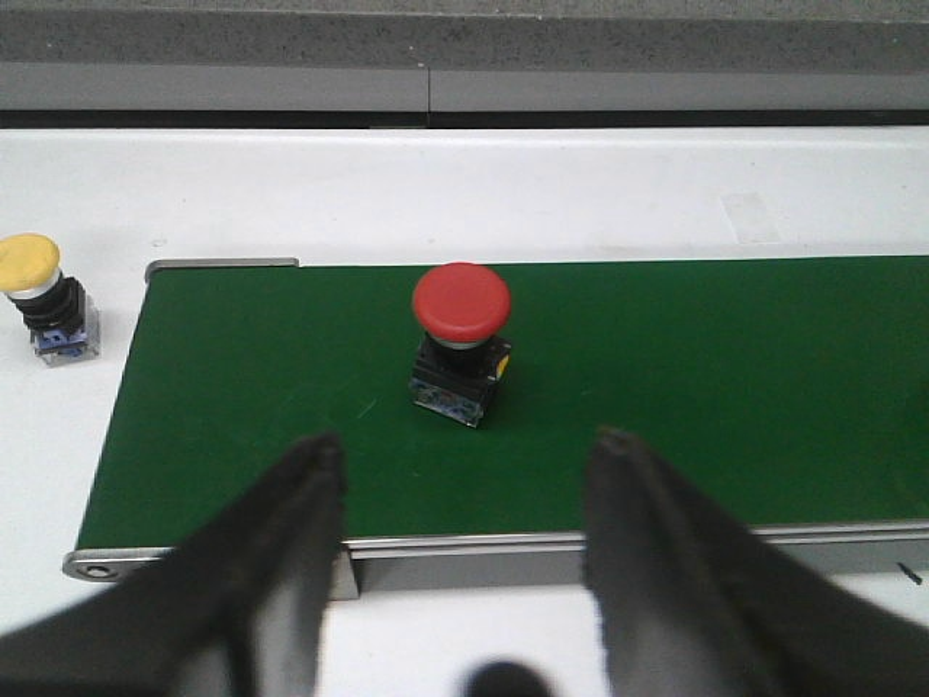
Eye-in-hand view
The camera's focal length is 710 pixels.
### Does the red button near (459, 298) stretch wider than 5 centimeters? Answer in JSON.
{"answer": false}

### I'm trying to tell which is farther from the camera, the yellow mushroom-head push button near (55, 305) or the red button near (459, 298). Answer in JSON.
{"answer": "yellow mushroom-head push button"}

